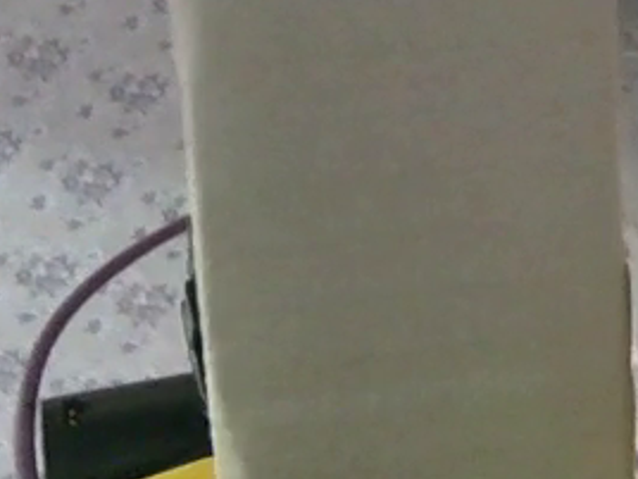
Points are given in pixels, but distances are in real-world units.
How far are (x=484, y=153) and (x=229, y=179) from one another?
0.018m

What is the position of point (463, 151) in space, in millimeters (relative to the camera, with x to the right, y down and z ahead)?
(10, -6, 64)

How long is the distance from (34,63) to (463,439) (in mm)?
822

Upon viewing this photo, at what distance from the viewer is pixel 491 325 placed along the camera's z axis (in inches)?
2.65

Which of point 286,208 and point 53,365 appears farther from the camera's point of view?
point 53,365

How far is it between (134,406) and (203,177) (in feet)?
1.020

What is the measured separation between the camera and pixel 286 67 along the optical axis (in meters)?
0.063

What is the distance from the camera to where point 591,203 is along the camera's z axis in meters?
0.064

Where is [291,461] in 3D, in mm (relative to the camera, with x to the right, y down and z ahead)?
(-2, 16, 71)

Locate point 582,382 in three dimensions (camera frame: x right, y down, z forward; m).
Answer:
(0.019, 0.011, 0.068)

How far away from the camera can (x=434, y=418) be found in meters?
0.069

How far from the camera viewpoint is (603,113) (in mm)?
62

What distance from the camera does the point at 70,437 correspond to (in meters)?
0.353

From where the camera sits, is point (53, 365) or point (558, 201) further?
point (53, 365)

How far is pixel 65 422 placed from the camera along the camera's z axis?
35.6 centimetres

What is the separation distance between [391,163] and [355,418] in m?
0.019

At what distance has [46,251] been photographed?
842 millimetres

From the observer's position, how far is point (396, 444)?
70 mm

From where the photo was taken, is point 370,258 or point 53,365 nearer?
point 370,258

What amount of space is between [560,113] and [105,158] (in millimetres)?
807
